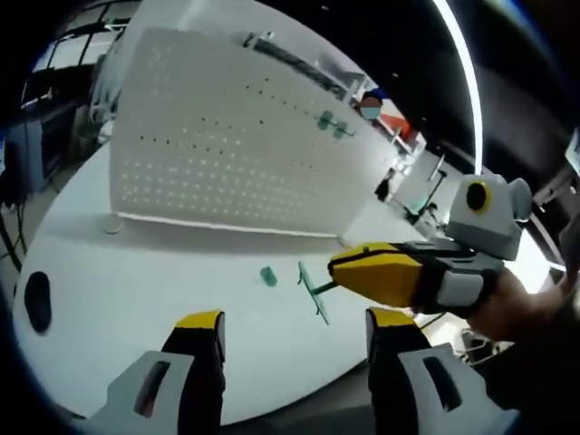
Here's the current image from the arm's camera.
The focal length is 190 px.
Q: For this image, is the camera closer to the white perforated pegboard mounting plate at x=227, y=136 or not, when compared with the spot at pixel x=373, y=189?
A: Yes.
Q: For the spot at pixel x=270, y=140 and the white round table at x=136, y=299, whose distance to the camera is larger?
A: The spot at pixel x=270, y=140 is the farther one.
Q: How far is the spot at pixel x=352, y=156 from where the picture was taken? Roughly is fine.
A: Roughly 0.47 m.
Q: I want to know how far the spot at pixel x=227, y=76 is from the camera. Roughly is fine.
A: Around 0.24 m.
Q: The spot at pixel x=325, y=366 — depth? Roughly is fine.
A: It's 0.26 m away.
